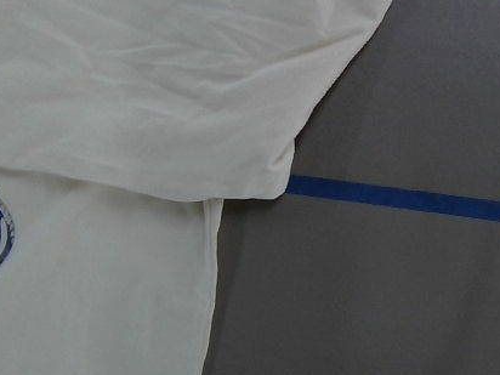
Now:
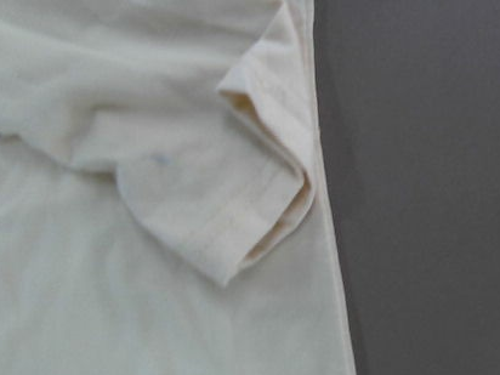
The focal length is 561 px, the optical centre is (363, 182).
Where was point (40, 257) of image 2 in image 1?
out of view
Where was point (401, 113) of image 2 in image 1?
out of view
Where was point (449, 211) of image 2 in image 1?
out of view
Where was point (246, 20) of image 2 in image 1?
[154, 349]
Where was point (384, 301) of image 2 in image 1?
out of view
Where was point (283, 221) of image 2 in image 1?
out of view
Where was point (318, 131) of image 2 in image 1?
out of view
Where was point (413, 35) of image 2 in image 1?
out of view
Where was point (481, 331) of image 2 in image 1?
out of view
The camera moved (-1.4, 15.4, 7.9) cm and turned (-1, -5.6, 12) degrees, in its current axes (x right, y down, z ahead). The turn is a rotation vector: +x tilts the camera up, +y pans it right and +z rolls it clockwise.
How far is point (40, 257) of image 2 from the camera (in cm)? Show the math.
Match in image 1: out of view, so can't triangulate
Depth by eye ~ 21.5 cm
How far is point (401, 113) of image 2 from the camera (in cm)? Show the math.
Match in image 1: out of view, so can't triangulate
Depth by eye ~ 20.4 cm
